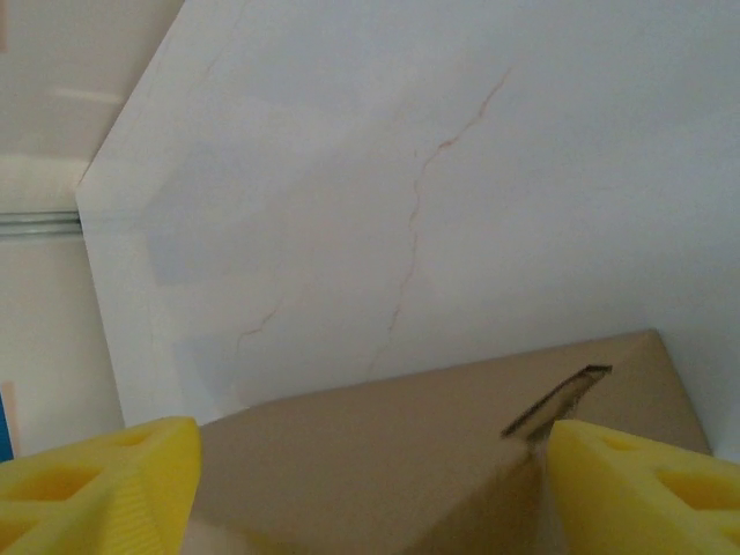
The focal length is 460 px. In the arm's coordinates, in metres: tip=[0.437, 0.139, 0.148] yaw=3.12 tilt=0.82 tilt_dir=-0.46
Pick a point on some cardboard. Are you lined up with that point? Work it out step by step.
Cardboard: at (399, 465)
Going straight down, the gripper lands at: (595, 325)
Offset right in the image ≈ -0.009 m
Offset up in the image ≈ -0.017 m
Image right, in the arm's axes = (cos(yaw), sin(yaw)) = (cos(3.12), sin(3.12)) = (-1.000, 0.022)
Image up, in the arm's axes = (-sin(yaw), cos(yaw)) = (-0.022, -1.000)
Move = offset right × image right + offset up × image up = -0.009 × (-1.000, 0.022) + (-0.017) × (-0.022, -1.000) = (0.009, 0.017) m
Target = tip + move = (0.437, 0.139) + (0.009, 0.017) = (0.446, 0.156) m
Distance to move = √(0.009² + 0.017²) = 0.019 m
Lined up (within 0.02 m)? 0.019 < 0.02, so yes
